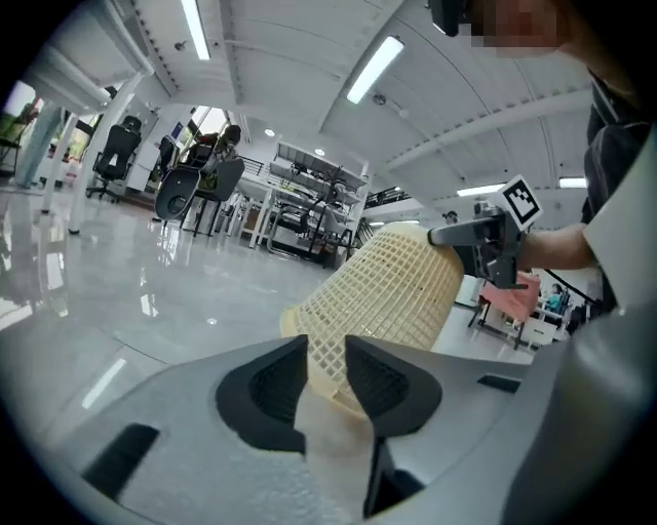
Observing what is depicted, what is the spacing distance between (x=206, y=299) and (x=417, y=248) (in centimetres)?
51.4

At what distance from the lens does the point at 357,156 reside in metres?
3.36

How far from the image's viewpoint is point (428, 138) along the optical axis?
2.22m

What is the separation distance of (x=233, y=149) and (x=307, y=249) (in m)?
1.98

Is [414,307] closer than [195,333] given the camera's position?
Yes

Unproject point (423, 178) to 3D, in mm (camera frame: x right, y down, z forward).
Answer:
(2560, -2155, 3503)

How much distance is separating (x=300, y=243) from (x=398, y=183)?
318.8 cm

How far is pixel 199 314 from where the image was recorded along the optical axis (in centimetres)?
29.7

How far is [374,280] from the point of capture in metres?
0.20

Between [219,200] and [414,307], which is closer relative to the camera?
[414,307]

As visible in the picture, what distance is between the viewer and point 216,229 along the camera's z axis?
2193mm

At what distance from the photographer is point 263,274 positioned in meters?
0.84

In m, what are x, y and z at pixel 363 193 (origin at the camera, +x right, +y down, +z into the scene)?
(0.820, -1.501, 3.322)

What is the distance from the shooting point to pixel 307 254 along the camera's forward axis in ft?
8.87

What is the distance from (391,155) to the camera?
124.32 inches

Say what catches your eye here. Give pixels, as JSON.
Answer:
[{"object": "mesh wall", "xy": [390, 288]}]

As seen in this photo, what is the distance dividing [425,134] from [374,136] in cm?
107.9

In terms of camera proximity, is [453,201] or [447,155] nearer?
[447,155]
